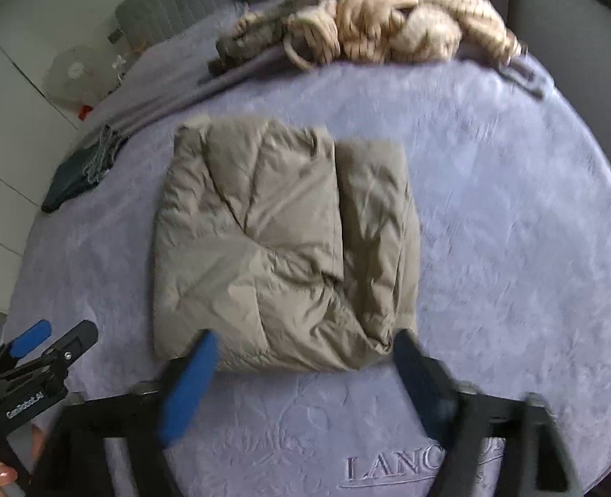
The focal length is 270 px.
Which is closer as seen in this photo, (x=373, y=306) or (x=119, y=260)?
(x=373, y=306)

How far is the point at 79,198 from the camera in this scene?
0.570 m

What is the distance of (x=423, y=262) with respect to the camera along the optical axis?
279mm

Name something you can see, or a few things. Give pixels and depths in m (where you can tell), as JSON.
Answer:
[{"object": "lavender bedspread", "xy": [520, 236], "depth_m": 0.254}, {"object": "folded dark garment", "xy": [78, 174]}, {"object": "beige puffy jacket", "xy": [284, 249], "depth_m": 0.226}]

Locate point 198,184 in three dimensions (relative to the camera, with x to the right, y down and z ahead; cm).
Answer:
(-12.0, -7.3, 28.1)

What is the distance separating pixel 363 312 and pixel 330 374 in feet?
0.300

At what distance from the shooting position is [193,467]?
0.735ft

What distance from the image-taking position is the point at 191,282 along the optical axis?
0.234 metres

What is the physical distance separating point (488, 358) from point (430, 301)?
92 mm

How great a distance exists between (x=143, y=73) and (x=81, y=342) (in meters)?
1.290

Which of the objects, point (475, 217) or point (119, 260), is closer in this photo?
point (475, 217)

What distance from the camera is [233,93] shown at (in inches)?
21.99

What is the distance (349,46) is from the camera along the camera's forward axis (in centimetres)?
46.9

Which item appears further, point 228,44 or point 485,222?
point 228,44

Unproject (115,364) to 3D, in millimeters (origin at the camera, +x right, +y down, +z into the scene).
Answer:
(-310, 185, 326)

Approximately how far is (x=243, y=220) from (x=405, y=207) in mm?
148

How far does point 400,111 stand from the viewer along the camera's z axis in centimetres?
38.5

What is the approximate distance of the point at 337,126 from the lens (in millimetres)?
405
